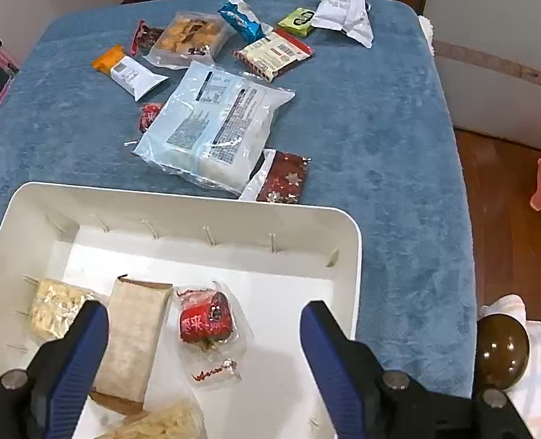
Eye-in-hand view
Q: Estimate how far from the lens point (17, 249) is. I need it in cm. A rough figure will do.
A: 30 cm.
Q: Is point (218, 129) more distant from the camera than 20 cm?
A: Yes.
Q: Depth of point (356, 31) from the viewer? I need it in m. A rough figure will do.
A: 0.45 m.
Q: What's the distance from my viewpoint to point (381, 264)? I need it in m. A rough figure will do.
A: 0.34 m.
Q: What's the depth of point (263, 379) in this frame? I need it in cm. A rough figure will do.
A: 30 cm.
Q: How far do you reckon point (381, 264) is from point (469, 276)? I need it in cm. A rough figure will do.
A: 10 cm.
